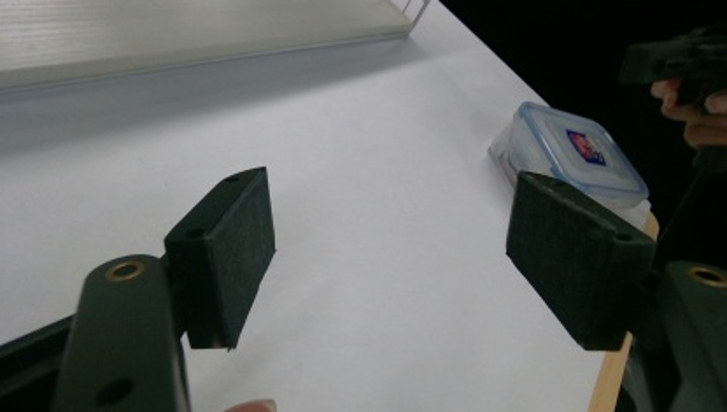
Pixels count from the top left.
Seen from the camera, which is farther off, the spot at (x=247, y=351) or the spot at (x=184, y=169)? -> The spot at (x=184, y=169).
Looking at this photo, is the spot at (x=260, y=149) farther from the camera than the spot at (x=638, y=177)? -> No.
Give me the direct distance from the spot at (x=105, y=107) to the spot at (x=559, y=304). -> Roughly 22.5 centimetres.
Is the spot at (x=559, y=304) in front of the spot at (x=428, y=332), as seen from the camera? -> Yes.
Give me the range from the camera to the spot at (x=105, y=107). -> Roughly 19.9 centimetres.
